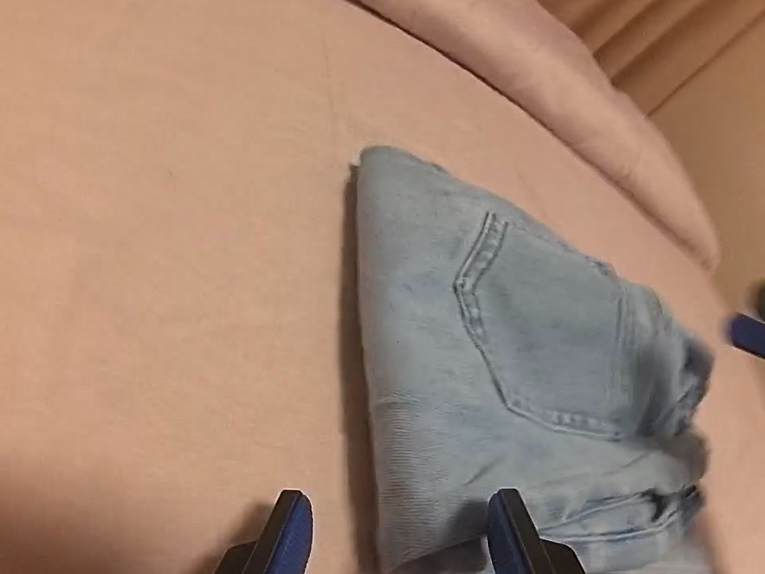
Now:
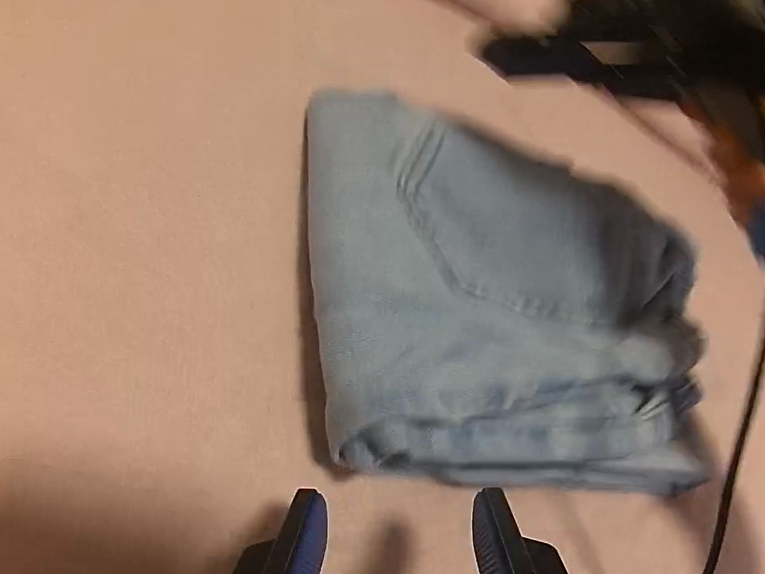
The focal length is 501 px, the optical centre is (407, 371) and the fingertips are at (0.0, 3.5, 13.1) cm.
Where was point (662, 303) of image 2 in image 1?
[677, 415]
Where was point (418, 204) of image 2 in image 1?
[473, 304]
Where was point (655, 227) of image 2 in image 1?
[680, 341]
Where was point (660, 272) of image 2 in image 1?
[680, 386]
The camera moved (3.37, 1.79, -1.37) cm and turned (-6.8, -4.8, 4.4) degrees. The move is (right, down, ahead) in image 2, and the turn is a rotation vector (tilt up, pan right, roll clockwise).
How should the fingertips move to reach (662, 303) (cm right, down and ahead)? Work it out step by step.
In image 1: (677, 415)
Lens distortion: too large to triangulate
Depth: about 24.1 cm
Right of the camera: about 13.6 cm
Down from the camera: about -3.7 cm
From the fingertips = (right, down, depth) - fingertips = (13.6, -3.7, 24.1) - (0.0, 3.5, 13.1) = (13.6, -7.2, 11.0) cm
Between the fingers? no
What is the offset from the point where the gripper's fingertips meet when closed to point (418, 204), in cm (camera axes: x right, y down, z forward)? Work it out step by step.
In image 1: (473, 304)
Lens distortion: small
Without the rotation = (473, 304) rotated by (6.8, 4.8, -4.4) degrees = (511, 234)
Parallax in x = 511 - 418 = 93 px
Pixels from centre = 511 - 407 = 104 px
Depth = (focal length * move right - pixels from centre * move ahead) / parallax = (501 * 3.37 - 104 * (-1.37)) / 93 = (1688.37 - (-142.48)) / 93 = 1830.85 / 93 = 19.7 cm
Right of the camera: about 0.4 cm
Down from the camera: about -6.8 cm
From the fingertips = (right, down, depth) - fingertips = (0.4, -6.8, 19.7) - (0.0, 3.5, 13.1) = (0.4, -10.3, 6.6) cm
Between the fingers? no
